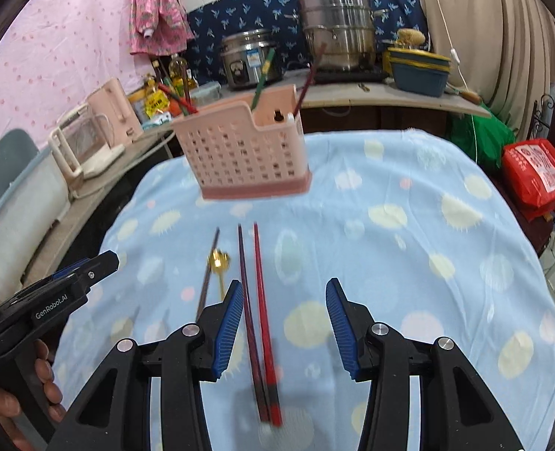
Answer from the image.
how far away is the red chopstick seen at (263, 314) from the dark brown chopstick seen at (208, 273) Answer: about 3.6 inches
How far apart are the rice cooker seen at (246, 58) and the blue lunch box seen at (419, 69) in real space, point to point? Answer: about 24.8 inches
Need depth of the rice cooker seen at (246, 58) from the camera. Answer: about 28.7 inches
Depth of pixel (302, 54) from the viewer? Answer: about 37.0 inches
distance from camera to pixel (252, 305)? Answer: about 8.9 inches
Of the red chopstick seen at (263, 314) and the pink perforated utensil holder seen at (246, 154), is the latter farther from the camera? Answer: yes
How far is the dark brown chopstick seen at (208, 273) from where the picture was taken? Answer: about 10.6 inches
